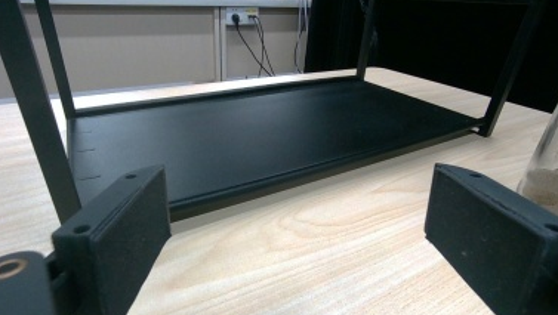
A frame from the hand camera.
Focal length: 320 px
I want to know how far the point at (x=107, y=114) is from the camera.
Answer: I'd say 25.1 cm.
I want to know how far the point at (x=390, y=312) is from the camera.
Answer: I'd say 11.2 cm.
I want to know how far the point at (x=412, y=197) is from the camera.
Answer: I'd say 18.1 cm.
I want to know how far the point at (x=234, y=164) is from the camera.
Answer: I'd say 18.8 cm.
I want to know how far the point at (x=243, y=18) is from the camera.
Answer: I'd say 112.7 cm.
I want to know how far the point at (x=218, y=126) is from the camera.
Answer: I'd say 23.8 cm.
